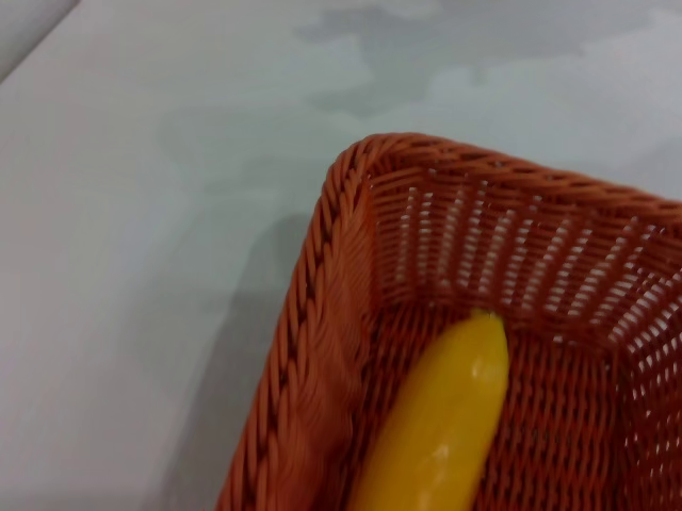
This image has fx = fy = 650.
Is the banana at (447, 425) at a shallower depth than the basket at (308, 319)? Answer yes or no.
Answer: No
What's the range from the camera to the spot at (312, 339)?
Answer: Approximately 22.4 centimeters
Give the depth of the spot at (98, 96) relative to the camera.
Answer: Approximately 40.6 centimeters
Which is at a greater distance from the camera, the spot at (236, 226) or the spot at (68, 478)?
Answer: The spot at (236, 226)
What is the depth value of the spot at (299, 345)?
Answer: Approximately 21.8 centimeters
